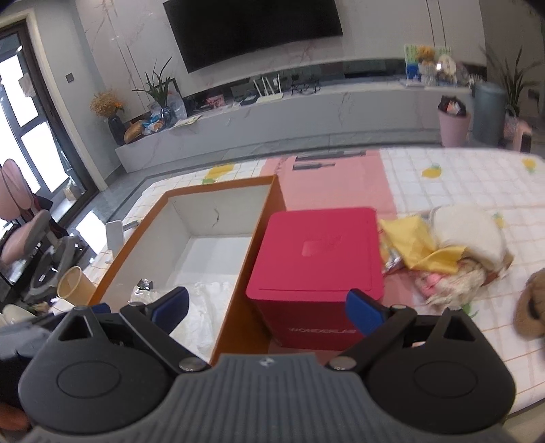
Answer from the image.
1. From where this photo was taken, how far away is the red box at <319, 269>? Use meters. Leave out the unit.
0.217
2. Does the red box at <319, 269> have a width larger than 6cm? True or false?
True
